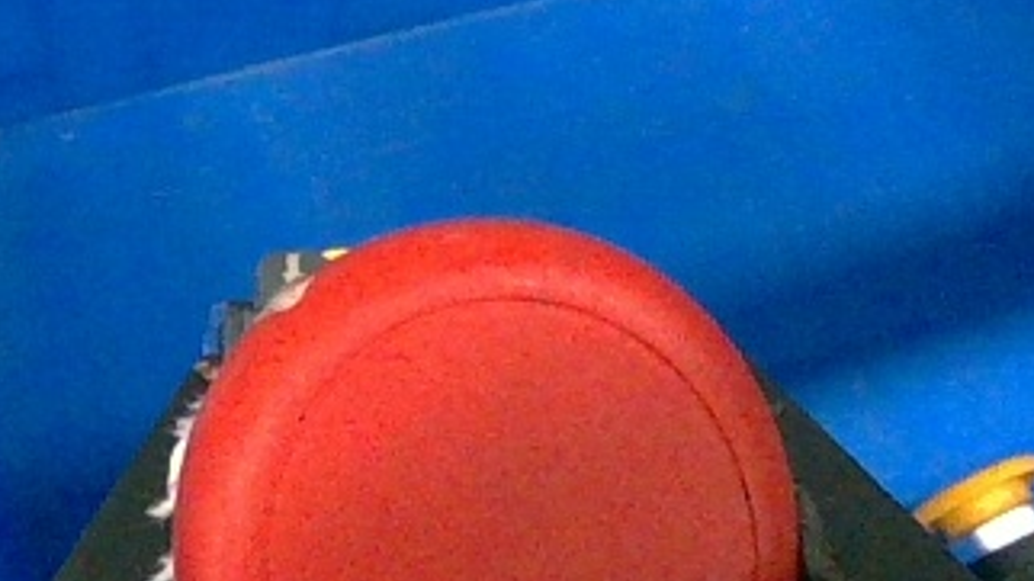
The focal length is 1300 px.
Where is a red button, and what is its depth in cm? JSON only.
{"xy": [489, 524], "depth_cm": 7.1}
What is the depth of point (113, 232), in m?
0.39
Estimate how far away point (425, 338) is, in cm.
7.3
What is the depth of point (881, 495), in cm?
8.3
